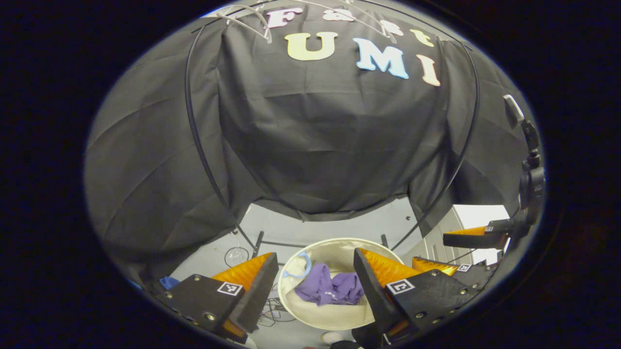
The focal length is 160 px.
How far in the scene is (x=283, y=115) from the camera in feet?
2.458

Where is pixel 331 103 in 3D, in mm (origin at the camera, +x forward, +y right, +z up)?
(708, 107, 424)

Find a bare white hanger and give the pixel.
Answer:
(245, 19)

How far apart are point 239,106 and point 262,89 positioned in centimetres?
17.2

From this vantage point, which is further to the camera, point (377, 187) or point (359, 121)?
point (377, 187)

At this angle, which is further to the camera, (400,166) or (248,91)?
(400,166)

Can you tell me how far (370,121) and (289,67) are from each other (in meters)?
0.541

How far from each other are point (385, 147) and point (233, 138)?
0.913m

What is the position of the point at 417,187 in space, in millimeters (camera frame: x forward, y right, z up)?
(1054, 878, -103)

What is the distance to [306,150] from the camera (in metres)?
0.873

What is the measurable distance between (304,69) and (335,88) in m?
0.195

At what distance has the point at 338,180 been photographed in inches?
39.51

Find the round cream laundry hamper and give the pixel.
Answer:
(339, 315)

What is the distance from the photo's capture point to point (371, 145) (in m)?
0.838

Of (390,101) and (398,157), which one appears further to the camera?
(398,157)

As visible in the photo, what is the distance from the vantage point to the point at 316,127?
79.0 cm

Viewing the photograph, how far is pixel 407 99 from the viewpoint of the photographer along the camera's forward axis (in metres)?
0.646

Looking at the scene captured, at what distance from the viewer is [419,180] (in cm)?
102.0

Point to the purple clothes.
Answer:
[330,288]

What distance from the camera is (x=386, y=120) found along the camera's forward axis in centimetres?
74.1
